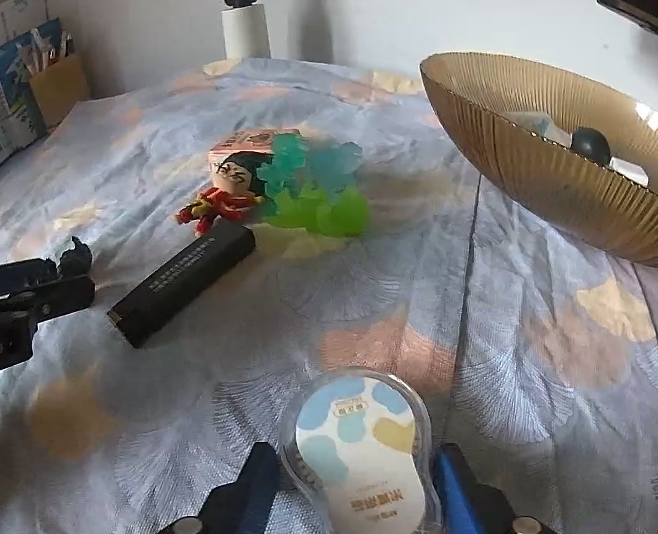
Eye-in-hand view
d(the ribbed amber bowl located at [565, 195], the dark ball located at [590, 146]) = 16.0 centimeters.
point [110, 386] → the blue-and-white card located at [364, 474] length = 11.4 centimeters.
the blue-and-white card located at [364, 474] range from camera = 9.2 centimeters.
point [592, 301] camera distance = 15.8 centimeters.
distance camera to the ribbed amber bowl located at [565, 195] = 14.4 centimeters.
point [261, 195] depth estimate = 22.0 centimeters.
nearest pick (point [565, 477], the dark ball located at [590, 146]) = Point [565, 477].
farther object (point [110, 386] | point [445, 436]) = Point [110, 386].
